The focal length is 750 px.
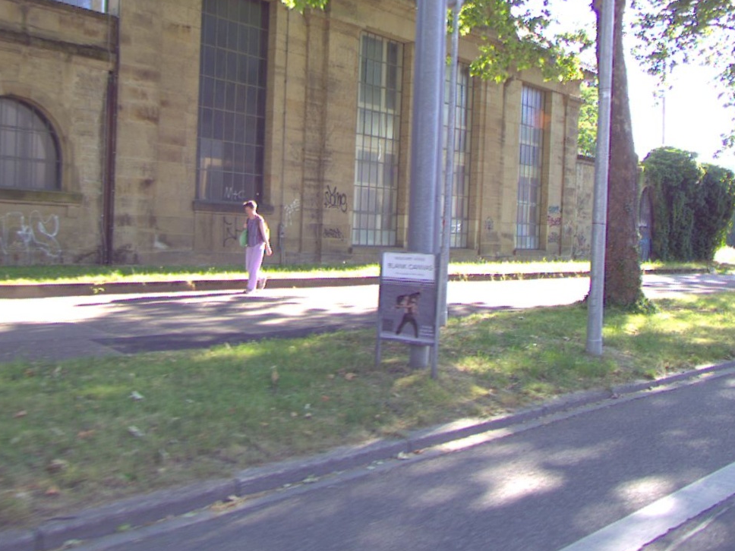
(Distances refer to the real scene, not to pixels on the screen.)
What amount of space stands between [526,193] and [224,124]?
15230 mm

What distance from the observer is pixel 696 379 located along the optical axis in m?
9.45

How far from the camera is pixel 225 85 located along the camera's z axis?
733 inches

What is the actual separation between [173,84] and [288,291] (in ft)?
19.9

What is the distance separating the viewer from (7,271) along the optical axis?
40.0 feet

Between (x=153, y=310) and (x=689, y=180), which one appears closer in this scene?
(x=153, y=310)

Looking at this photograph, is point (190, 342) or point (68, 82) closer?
point (190, 342)

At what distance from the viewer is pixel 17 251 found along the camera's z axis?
47.6 ft

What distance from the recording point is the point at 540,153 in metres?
31.4

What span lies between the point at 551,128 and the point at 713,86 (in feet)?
19.1

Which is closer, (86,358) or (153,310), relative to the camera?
(86,358)

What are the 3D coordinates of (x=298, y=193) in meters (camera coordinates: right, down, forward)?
(-1.92, -2.13, 20.42)

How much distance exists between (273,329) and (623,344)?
4.59 m

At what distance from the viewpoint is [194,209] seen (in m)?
17.7

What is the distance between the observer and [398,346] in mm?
9117

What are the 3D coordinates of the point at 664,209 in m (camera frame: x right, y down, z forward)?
(15.01, -3.33, 40.71)

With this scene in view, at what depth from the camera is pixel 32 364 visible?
6255 millimetres

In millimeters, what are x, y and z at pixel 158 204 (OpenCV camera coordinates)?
(-4850, -1582, 16963)

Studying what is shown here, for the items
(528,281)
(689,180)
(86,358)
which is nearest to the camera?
(86,358)

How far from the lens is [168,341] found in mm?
8569

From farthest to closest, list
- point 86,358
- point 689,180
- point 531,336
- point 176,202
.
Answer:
point 689,180 > point 176,202 > point 531,336 > point 86,358

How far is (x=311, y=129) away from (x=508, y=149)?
1050 cm

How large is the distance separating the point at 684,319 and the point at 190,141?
36.1ft
